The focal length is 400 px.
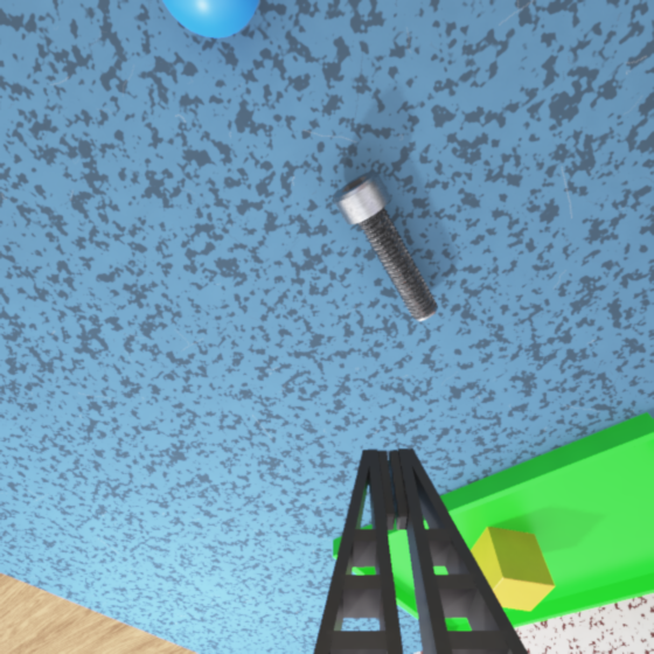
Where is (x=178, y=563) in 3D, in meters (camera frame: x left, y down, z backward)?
(0.153, 0.244, -0.416)

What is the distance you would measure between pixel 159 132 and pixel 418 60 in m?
0.127

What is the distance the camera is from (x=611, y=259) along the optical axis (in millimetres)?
222

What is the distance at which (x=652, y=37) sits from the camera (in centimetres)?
17.0

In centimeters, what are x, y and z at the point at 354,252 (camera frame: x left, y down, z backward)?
(-1.5, -4.2, -22.7)

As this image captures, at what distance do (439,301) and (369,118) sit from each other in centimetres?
10.8

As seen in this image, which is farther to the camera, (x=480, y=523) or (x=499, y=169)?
(x=480, y=523)

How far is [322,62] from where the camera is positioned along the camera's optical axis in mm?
181

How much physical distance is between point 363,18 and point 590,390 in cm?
25.7

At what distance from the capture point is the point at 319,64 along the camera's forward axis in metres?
0.181

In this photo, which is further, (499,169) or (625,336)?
(625,336)

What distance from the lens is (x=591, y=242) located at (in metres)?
0.218

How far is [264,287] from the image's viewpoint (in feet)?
0.794

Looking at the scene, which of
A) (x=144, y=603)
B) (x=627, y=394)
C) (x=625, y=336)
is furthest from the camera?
(x=144, y=603)

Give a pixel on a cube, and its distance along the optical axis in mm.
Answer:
(513,566), 324 mm

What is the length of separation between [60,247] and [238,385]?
13.7 cm

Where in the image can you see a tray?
(565, 519)

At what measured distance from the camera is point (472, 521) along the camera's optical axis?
0.349 meters

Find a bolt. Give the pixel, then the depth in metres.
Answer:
(385, 241), 0.202 metres

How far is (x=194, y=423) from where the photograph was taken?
12.05 inches
